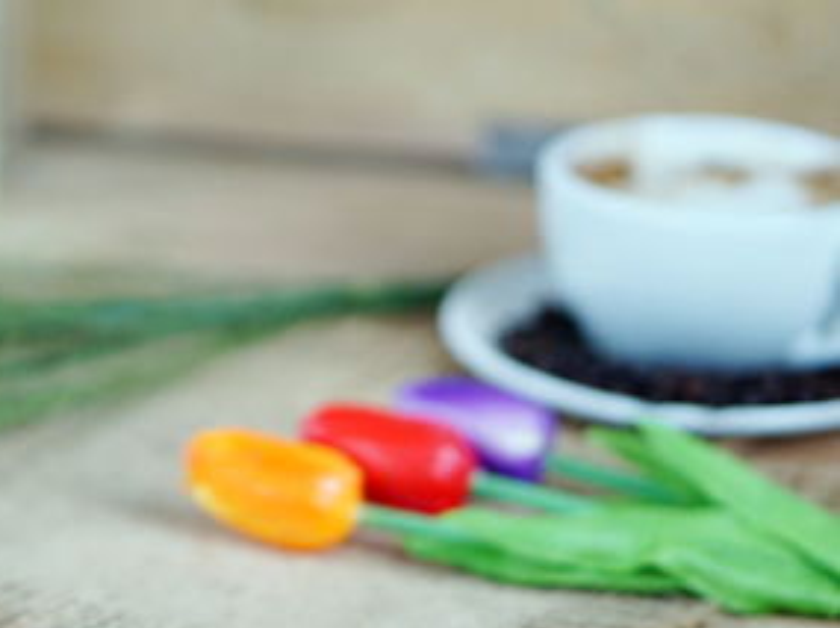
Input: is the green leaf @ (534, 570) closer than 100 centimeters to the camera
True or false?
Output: True.
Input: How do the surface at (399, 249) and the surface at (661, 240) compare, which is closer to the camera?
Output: surface at (661, 240)
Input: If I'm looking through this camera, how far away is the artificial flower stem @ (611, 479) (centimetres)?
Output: 86.4
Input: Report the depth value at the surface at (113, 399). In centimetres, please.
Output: 95.7
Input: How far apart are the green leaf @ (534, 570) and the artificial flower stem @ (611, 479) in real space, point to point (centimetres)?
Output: 5.8
